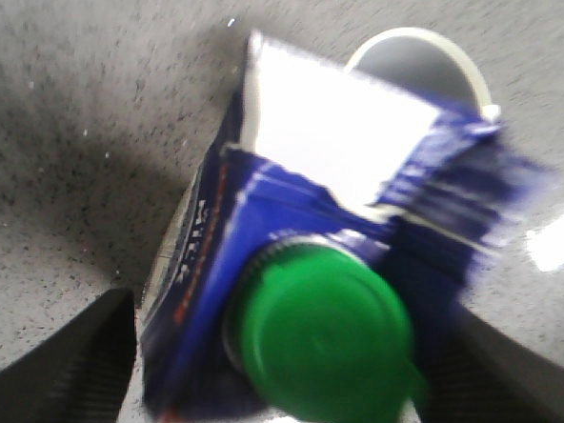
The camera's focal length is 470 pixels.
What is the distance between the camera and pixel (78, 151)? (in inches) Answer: Pixel (78, 151) sits about 10.6in away.
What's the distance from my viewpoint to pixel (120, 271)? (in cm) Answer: Approximately 27.1cm.
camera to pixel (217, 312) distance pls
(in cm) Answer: 10.3cm or so.
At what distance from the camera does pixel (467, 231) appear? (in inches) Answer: Pixel (467, 231) sits about 3.9in away.
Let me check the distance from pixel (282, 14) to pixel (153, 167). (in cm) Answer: roughly 13.9cm
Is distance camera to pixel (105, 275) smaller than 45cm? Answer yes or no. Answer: yes
